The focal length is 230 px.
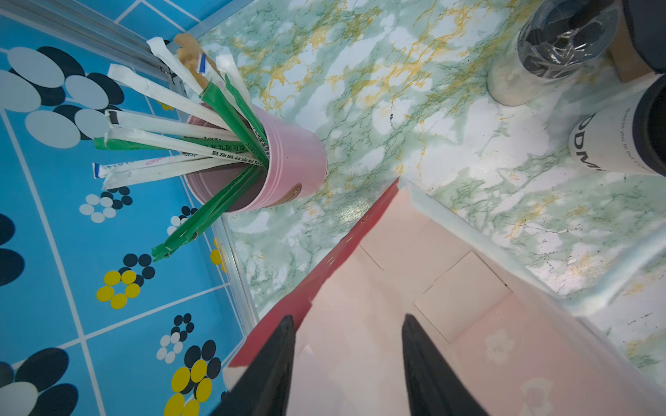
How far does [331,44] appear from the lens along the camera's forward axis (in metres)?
0.351

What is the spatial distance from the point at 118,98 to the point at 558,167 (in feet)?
2.158

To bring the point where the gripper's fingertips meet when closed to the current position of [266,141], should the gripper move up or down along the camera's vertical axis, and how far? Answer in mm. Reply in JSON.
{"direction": "up", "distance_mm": 96}

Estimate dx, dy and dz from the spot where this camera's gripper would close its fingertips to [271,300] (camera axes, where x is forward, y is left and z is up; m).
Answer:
(0.307, 0.130, -0.123)

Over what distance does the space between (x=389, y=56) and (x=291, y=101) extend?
16.0 centimetres

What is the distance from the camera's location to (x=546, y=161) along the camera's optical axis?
0.972 ft

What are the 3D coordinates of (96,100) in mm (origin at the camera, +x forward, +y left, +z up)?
(351, 379, 129)

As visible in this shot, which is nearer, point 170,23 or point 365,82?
point 365,82

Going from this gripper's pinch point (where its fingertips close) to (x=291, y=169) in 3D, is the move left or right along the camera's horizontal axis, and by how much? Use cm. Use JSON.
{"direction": "left", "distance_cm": 5.9}

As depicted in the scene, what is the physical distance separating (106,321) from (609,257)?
627mm

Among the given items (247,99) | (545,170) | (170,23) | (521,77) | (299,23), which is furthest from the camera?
(170,23)

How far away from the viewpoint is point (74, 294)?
0.894 feet

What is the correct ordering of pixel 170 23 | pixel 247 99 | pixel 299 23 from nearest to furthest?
pixel 247 99 → pixel 299 23 → pixel 170 23

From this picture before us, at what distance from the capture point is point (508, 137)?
305 millimetres

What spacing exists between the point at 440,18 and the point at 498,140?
0.172 metres

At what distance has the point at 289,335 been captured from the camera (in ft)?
0.280

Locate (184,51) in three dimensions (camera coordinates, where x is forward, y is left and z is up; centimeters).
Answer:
(15.5, 10.9, 8.8)

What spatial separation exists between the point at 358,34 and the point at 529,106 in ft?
0.810

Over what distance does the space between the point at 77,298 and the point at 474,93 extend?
21.30 inches

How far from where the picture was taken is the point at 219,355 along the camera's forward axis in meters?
0.410

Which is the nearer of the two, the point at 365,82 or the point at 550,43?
the point at 550,43

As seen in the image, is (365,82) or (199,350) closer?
(365,82)

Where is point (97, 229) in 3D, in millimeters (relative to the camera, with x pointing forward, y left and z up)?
(308, 330, -46)

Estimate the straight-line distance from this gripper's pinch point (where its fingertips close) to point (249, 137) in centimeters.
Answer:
17.9

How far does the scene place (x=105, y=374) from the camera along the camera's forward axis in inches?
10.90

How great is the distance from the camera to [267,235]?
395 millimetres

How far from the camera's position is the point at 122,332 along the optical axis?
0.987 feet
